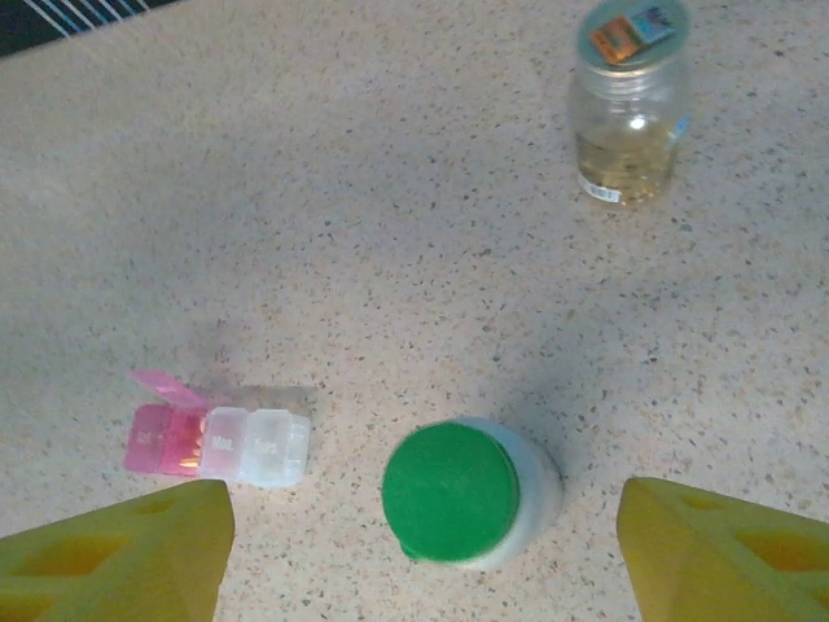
In a 1x2 grid whose cells are indexed by decreasing x, which cell contains the bottle near column 628, row 100, column 0 or column 1?
Answer: column 0
If the bottle near column 628, row 100 had been mistakenly moved to exactly where the green cap near column 450, row 480 is, which way would it need to go back in the image, left or right?
Answer: right
If y increases upward from the bottom of the image, is the y of the bottle near column 628, row 100 minus the y of the green cap near column 450, row 480 positive or negative?
Answer: positive
